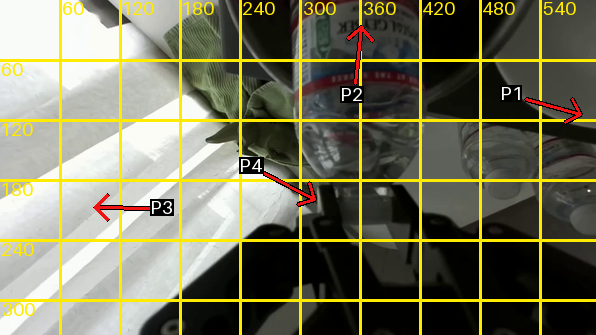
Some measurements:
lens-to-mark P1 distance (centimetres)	22.2
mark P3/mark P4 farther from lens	mark P4
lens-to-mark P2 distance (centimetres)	14.4
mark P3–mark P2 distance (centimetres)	35.6
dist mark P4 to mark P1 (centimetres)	44.4
